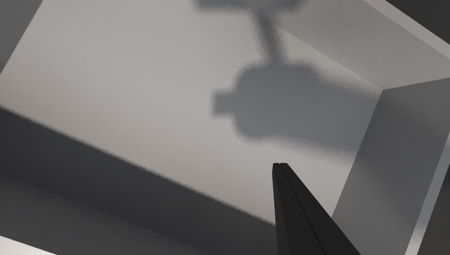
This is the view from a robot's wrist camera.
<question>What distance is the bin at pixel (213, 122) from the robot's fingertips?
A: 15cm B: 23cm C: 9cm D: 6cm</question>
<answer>C: 9cm</answer>
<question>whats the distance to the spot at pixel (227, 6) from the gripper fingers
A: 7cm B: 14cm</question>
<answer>B: 14cm</answer>
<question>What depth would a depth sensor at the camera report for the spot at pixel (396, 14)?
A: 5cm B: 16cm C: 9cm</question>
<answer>B: 16cm</answer>
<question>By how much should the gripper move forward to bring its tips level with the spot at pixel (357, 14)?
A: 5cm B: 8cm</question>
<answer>B: 8cm</answer>
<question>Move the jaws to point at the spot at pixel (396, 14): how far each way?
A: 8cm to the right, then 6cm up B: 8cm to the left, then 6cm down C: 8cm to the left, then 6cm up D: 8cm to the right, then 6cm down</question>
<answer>A: 8cm to the right, then 6cm up</answer>
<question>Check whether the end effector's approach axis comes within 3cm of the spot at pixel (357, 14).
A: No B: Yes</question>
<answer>A: No</answer>
